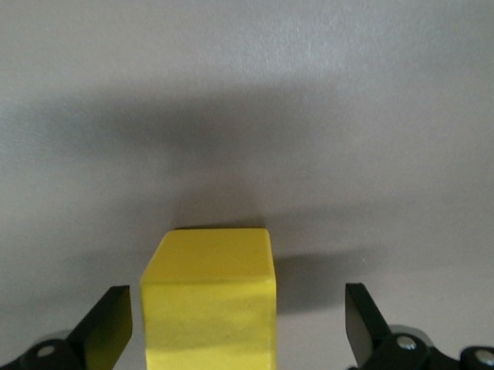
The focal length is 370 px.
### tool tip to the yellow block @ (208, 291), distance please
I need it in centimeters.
3.6 centimeters

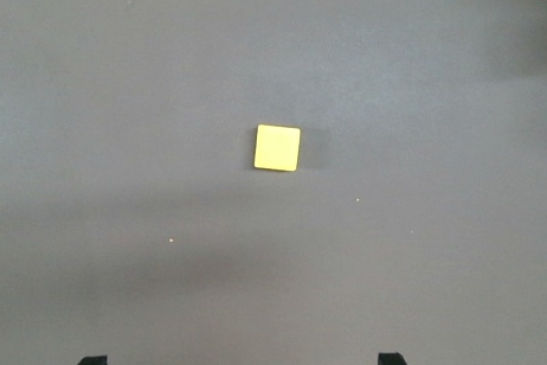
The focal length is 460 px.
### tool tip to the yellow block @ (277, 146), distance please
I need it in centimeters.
38.8 centimeters

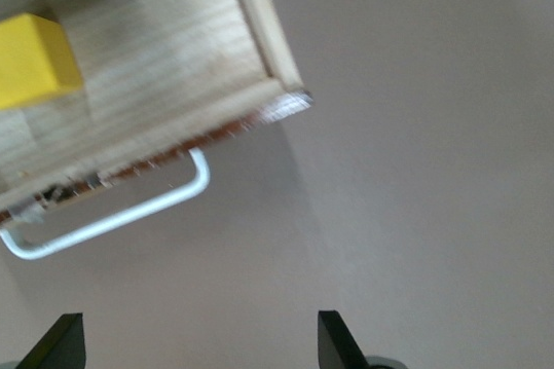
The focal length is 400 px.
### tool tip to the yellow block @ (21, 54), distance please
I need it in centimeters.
20.1 centimeters

